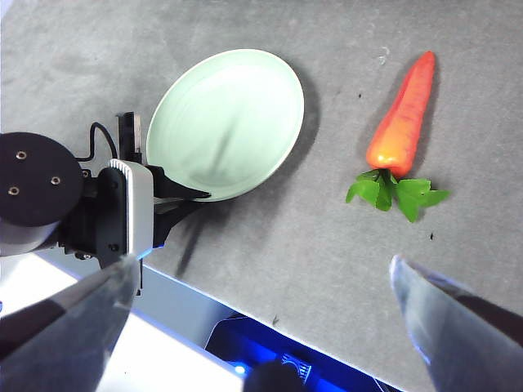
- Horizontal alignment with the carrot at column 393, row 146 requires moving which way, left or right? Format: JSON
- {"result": "right"}
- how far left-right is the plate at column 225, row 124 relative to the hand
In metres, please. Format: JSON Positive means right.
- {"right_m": -0.050}
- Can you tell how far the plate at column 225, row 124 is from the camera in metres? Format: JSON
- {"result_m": 0.450}
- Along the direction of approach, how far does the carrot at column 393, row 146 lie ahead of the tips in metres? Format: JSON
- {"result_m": 0.204}
